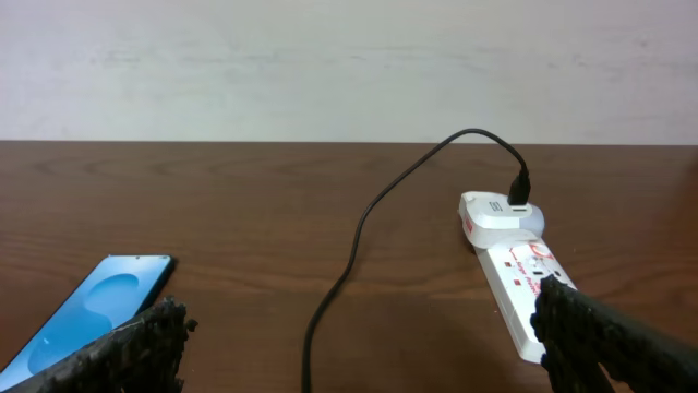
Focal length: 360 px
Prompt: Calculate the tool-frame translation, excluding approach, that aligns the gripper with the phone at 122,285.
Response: 20.9 centimeters to the left, 14.1 centimeters down

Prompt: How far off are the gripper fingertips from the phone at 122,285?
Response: 31.4 centimeters

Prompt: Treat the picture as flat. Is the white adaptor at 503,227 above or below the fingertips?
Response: Above

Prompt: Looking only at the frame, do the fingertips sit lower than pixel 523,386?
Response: No

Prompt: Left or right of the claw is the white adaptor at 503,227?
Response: Right

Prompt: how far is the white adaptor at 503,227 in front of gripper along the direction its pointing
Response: 21.3 centimeters

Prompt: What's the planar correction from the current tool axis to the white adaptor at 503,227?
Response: 14.4 centimeters to the right, 9.1 centimeters down

